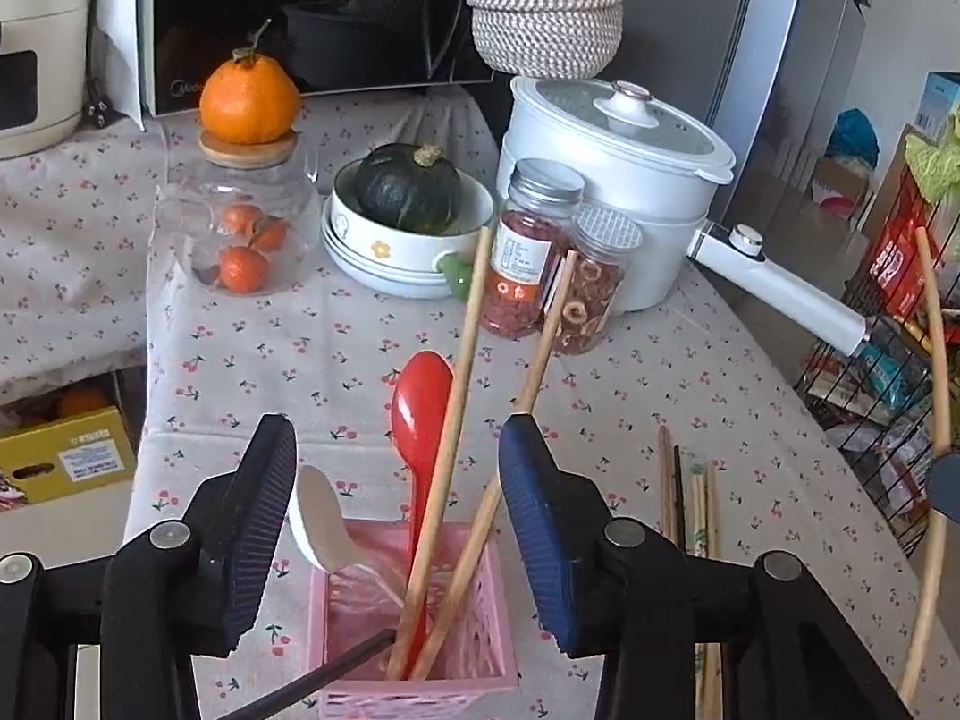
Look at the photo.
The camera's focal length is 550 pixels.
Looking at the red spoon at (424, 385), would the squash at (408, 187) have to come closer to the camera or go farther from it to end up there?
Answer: Closer
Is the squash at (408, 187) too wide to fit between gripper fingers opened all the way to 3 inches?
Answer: Yes
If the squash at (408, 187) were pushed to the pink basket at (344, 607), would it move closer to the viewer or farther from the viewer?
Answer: Closer
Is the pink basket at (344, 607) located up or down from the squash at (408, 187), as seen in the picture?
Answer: Down
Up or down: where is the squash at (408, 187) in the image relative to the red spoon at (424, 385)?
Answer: Up
